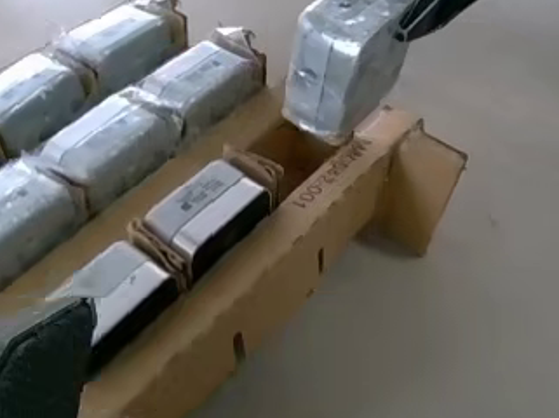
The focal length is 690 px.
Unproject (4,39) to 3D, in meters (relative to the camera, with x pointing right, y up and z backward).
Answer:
(-0.146, 0.090, -0.369)

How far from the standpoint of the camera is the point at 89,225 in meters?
0.232

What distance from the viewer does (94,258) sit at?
0.219 m

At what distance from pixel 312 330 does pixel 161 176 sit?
3.07 inches

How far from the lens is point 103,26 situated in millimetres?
288

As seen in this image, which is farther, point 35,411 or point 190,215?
point 190,215

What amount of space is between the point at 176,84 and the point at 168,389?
0.118m

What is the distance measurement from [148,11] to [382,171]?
123 mm

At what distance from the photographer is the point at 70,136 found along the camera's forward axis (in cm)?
23.9

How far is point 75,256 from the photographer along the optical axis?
0.221 metres

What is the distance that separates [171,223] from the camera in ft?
0.710

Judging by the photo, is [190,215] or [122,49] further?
[122,49]

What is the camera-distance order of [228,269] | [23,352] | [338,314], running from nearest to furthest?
[23,352] < [228,269] < [338,314]

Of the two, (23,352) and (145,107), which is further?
(145,107)

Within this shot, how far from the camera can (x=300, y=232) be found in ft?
0.748

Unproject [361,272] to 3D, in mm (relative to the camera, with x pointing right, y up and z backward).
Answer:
(32, -25, -267)

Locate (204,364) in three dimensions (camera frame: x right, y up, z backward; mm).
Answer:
(-23, -48, -208)

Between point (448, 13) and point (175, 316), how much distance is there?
0.433 ft

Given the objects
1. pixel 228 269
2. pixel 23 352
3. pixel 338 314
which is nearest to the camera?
pixel 23 352

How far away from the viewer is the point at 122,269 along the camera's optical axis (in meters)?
0.204

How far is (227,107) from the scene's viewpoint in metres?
0.270

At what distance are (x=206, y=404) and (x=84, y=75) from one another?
0.136m

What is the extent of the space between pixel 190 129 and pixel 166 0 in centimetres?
7.7
